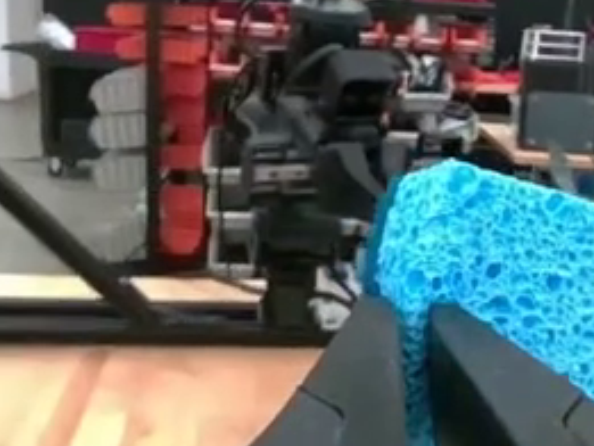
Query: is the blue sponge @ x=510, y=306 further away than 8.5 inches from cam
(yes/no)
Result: No
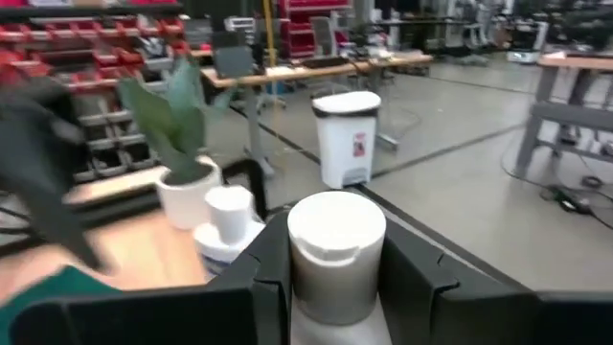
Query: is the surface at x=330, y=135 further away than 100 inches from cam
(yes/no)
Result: No
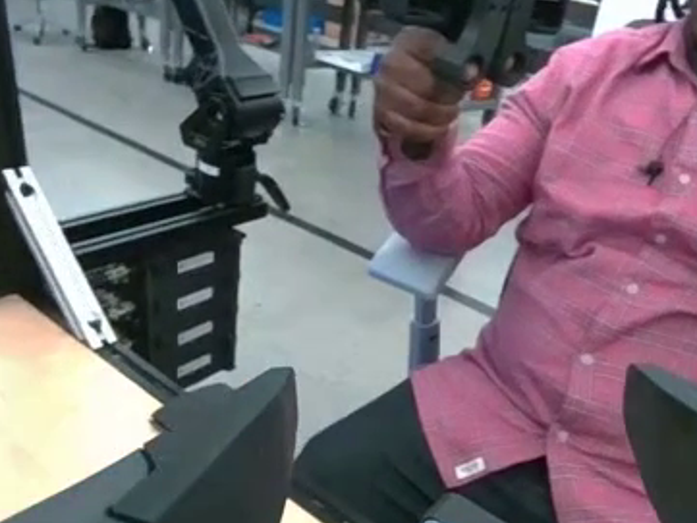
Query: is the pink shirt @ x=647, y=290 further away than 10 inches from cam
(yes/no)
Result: Yes
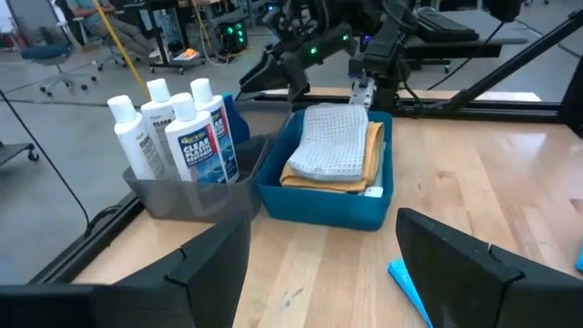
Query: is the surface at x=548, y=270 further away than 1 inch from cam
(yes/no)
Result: Yes
